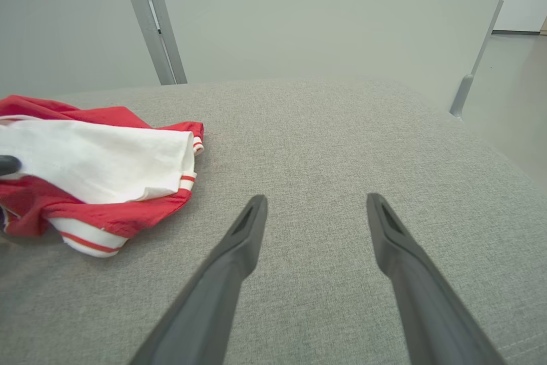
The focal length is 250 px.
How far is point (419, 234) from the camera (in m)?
0.20
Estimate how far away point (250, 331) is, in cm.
15.5
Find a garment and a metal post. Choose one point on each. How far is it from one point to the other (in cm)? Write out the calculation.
Garment: pixel (84, 152), depth ≈ 18.0 cm
Metal post: pixel (158, 40), depth ≈ 64.1 cm
Gap in the image plane ≈ 41.7 cm
Depth gap = 64.1 - 18.0 = 46.1 cm
Straight-line distance = √(gap in the image plane² + depth gap²) = √(41.7² + 46.1²) = 62.2 cm
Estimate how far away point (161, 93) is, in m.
0.38
